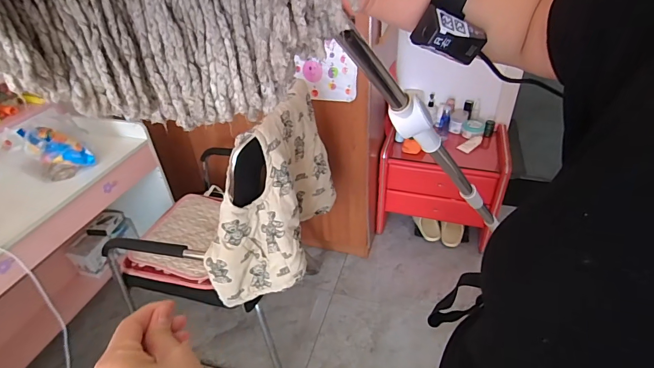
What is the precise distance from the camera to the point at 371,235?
5.455 feet

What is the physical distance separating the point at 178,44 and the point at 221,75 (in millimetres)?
30

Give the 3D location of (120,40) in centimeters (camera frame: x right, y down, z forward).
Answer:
(-12.0, -8.4, 21.3)

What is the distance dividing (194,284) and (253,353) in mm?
511

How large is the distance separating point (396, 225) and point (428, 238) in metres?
0.18

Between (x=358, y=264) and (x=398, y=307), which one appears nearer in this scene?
(x=398, y=307)

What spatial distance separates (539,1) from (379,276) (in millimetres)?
1446

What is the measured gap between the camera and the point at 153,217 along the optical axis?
1.64 m

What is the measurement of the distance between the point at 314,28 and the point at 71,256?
1611mm

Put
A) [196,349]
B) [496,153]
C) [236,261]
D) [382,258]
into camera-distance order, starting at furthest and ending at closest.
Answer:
[382,258], [496,153], [196,349], [236,261]

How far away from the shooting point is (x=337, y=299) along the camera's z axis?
155.7 cm

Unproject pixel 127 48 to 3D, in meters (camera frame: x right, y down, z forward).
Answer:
(-0.118, -0.080, 0.216)

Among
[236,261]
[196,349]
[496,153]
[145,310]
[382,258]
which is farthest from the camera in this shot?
[382,258]

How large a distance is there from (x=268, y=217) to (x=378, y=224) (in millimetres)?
993

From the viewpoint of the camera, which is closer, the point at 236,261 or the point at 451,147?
the point at 236,261

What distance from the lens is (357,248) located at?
68.50 inches

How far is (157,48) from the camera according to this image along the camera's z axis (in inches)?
8.86

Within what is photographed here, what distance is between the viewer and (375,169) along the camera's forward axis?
161.6 cm

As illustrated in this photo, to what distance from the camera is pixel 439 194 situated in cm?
161.6

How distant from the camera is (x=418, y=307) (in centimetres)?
150.9

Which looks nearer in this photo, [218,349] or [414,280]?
[218,349]

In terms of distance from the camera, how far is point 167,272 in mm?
1130

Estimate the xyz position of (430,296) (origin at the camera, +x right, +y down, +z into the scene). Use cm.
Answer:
(43.9, 47.6, 154.2)
